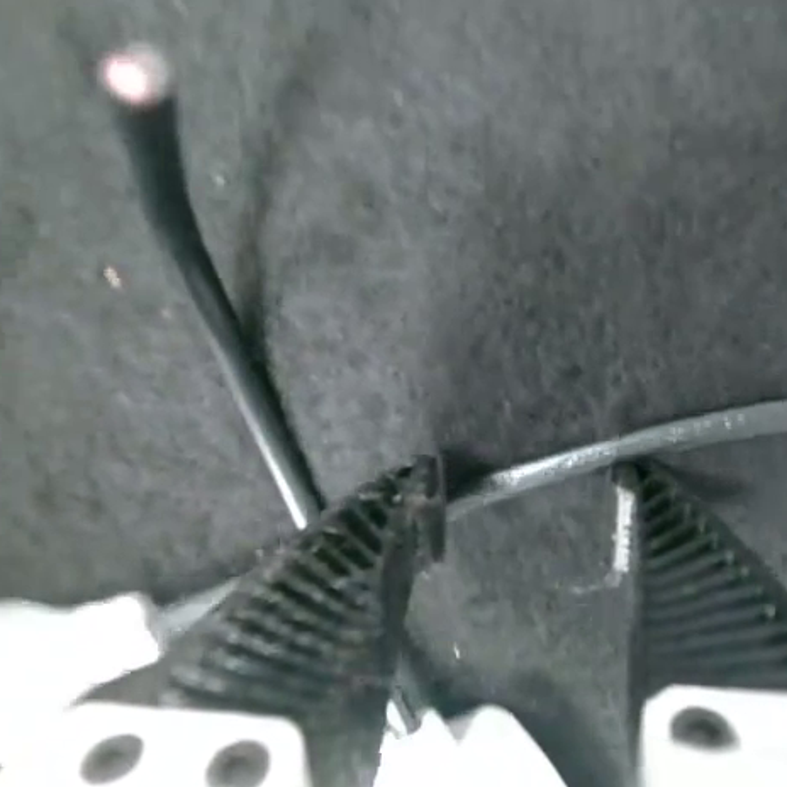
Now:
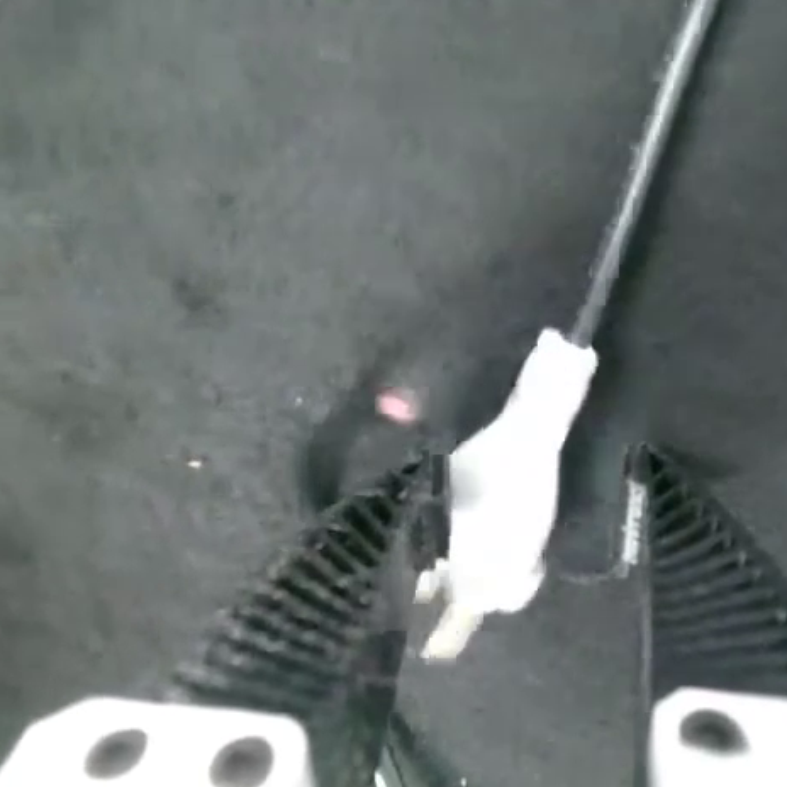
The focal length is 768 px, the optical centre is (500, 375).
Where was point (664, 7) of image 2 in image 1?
out of view
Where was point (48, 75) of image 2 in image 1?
out of view
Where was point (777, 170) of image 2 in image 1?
out of view
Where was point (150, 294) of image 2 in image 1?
[34, 56]
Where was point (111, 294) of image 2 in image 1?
out of view
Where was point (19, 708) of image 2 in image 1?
out of view
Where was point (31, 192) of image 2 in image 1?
out of view
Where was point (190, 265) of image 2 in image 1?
[75, 11]
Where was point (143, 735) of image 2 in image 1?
on the gripper
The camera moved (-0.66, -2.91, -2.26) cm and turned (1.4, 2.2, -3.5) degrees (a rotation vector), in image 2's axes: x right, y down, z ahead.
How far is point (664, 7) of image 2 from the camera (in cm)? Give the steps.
Same point in image 1: out of view, so can't triangulate
Depth ≈ 9.8 cm
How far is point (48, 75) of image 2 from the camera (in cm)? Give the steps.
Same point in image 1: out of view, so can't triangulate
Depth ≈ 10.8 cm
